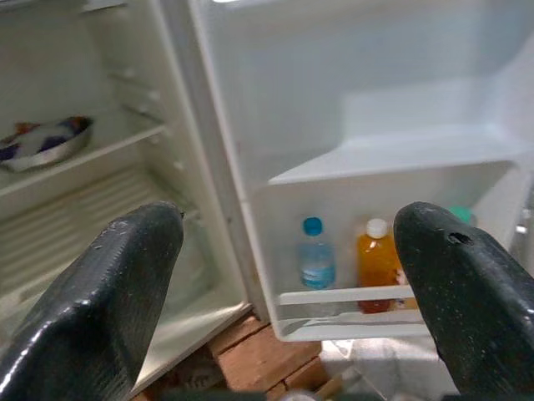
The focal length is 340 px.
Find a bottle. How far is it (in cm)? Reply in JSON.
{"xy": [315, 252], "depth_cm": 53.0}
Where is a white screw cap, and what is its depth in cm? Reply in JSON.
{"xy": [377, 225], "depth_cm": 50.8}
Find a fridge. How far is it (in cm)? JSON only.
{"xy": [262, 114], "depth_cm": 42.8}
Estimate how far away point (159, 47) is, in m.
0.446
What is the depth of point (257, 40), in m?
0.365
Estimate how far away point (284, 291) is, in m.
0.554
